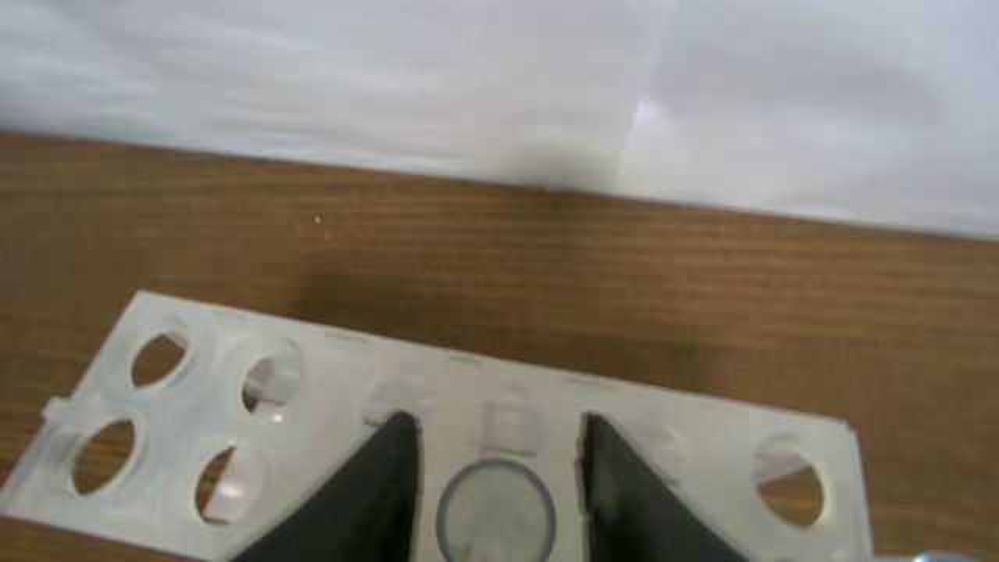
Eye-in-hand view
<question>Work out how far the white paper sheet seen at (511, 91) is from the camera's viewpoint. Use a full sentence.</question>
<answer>The white paper sheet seen at (511, 91) is at a depth of 22.3 cm.</answer>
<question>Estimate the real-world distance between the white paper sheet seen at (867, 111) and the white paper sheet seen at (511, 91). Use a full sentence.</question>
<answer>A straight line from the white paper sheet seen at (867, 111) to the white paper sheet seen at (511, 91) would be 14.6 cm long.</answer>
